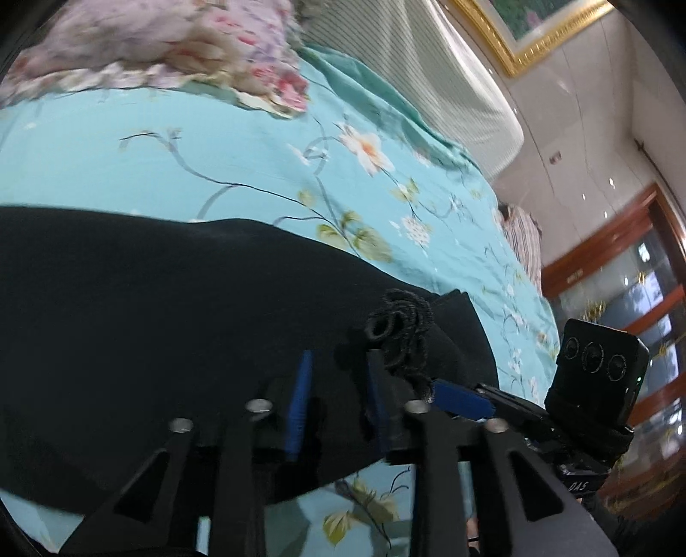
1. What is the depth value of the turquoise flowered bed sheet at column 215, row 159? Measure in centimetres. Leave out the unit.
18.8
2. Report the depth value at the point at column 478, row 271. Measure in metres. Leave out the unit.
0.409
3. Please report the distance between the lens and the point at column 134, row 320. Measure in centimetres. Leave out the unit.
10.1
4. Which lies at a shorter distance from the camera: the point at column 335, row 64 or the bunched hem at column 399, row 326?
bunched hem at column 399, row 326
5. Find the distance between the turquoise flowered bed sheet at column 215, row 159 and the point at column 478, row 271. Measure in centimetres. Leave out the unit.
41.9
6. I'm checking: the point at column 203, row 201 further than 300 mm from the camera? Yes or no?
no
